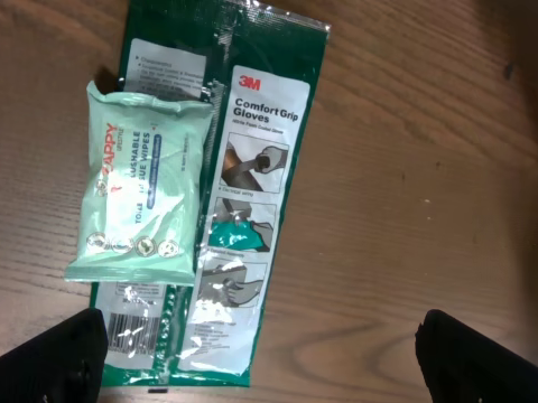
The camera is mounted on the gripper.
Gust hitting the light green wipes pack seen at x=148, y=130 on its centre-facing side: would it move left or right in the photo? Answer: left
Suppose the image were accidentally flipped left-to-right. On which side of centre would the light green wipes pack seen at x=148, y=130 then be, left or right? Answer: right
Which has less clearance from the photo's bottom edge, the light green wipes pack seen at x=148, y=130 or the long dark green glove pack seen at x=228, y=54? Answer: the light green wipes pack
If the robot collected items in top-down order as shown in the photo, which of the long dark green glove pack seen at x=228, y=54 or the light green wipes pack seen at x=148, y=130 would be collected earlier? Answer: the long dark green glove pack
